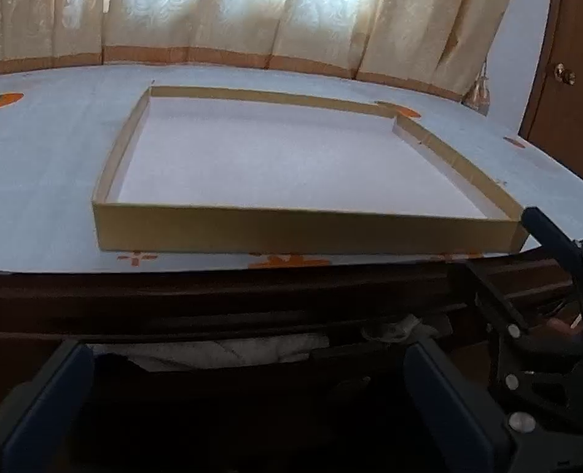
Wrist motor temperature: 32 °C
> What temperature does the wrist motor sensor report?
The wrist motor sensor reports 32 °C.
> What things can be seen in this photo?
A shallow tray-like box on a cloth-covered table, curtains, part of a door, and dark gripper parts are in view.
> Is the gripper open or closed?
It is open.
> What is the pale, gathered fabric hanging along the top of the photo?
It is a beige curtain.
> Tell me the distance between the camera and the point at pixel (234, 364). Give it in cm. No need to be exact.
23 centimeters
